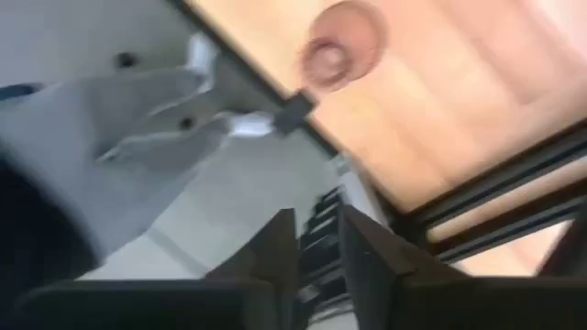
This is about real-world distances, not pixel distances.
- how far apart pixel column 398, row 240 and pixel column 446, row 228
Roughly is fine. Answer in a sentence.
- The real-world distance between pixel column 398, row 240 and pixel column 446, row 228 is approximately 32 cm.
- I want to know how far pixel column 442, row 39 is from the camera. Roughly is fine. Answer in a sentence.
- The distance between the lens and pixel column 442, row 39 is 25 cm.
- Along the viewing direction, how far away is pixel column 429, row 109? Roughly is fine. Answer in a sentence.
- The estimated depth of pixel column 429, row 109 from the camera is 29 cm.
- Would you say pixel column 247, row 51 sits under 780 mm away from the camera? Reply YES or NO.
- YES.
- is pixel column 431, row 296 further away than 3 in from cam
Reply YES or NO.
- NO.
